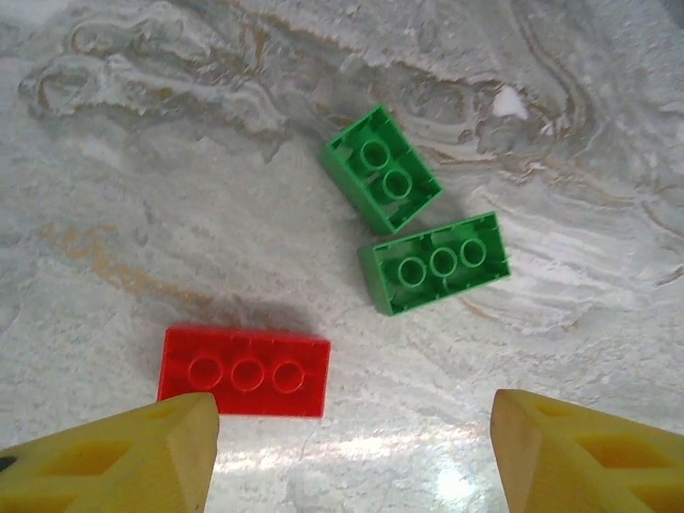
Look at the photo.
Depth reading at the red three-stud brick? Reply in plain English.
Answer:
About 16.6 cm from the camera.
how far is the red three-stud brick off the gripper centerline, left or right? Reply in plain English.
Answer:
Should be 4.2 cm left.
